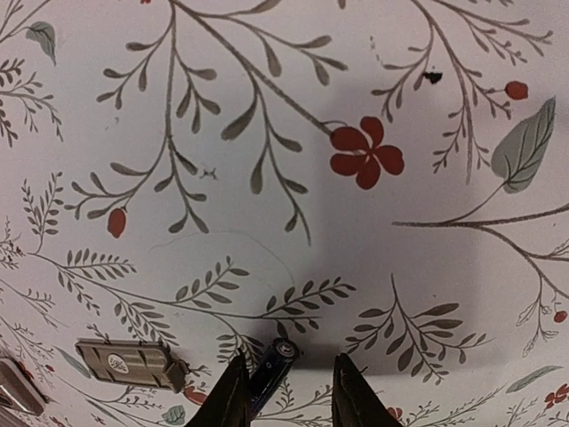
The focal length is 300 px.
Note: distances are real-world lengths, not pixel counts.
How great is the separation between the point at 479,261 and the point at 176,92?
0.101m

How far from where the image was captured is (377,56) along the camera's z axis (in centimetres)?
6.7

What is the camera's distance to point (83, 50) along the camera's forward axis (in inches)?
2.94

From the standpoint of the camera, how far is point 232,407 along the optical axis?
2.62 inches

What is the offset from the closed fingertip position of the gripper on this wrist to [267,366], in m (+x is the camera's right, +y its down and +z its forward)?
(-0.007, -0.003, -0.005)

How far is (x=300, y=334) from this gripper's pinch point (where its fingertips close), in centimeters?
1.3

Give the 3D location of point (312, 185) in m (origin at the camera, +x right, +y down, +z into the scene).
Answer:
(0.007, -0.007, 0.079)

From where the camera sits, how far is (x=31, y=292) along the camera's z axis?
109 millimetres

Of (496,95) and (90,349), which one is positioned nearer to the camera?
(496,95)

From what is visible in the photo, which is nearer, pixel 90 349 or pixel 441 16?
pixel 441 16

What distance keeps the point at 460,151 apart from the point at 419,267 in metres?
0.035

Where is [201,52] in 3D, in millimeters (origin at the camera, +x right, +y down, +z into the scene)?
(-23, -43, 72)

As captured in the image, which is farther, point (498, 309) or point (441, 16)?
point (498, 309)

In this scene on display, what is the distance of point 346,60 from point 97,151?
0.079 meters

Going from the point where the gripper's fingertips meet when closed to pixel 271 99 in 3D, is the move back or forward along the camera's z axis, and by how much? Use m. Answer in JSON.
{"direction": "back", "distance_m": 0.020}

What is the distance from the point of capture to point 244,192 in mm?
81

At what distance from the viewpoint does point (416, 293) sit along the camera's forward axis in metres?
0.084

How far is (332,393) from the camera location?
93 millimetres

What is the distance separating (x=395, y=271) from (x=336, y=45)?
0.063 metres

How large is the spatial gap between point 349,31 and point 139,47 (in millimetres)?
60

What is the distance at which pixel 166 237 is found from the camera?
88 mm

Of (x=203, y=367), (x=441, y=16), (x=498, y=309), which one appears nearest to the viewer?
(x=441, y=16)

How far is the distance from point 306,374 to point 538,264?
8.9cm

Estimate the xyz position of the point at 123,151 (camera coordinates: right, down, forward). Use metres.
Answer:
(-0.050, -0.018, 0.082)

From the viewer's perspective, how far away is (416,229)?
7.8 cm

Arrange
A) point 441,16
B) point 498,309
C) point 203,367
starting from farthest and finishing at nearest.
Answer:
point 203,367 → point 498,309 → point 441,16

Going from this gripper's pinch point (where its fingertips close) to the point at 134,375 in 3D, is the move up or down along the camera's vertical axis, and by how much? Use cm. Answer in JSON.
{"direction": "down", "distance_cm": 2.0}
